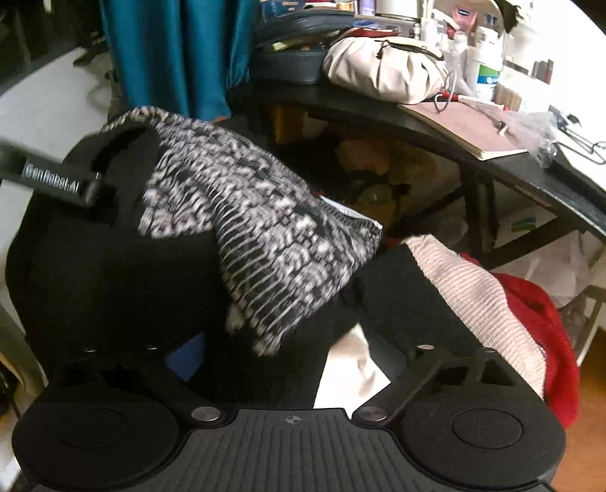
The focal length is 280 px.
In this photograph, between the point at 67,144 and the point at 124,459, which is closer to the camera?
the point at 124,459

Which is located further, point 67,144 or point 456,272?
point 67,144

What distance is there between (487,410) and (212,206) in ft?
0.572

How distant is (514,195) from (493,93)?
0.405 m

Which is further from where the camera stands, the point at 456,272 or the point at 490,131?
the point at 490,131

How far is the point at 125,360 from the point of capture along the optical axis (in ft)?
0.249

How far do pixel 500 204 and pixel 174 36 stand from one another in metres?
0.980

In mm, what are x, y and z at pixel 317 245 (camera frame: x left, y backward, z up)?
(-18, -180, 12)

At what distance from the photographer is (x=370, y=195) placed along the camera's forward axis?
0.727m

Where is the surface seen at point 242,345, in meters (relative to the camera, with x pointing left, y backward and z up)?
(0.023, -0.133, -0.039)

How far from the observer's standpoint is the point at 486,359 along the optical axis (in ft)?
0.236

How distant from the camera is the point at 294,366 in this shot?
0.136m

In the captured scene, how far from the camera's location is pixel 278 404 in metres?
0.128

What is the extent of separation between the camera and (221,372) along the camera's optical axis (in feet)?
0.430

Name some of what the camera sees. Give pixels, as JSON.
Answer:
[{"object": "red cloth", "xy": [531, 310]}]

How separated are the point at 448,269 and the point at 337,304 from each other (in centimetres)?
15.2

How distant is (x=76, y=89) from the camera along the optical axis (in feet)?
3.607

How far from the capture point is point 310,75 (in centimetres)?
45.5
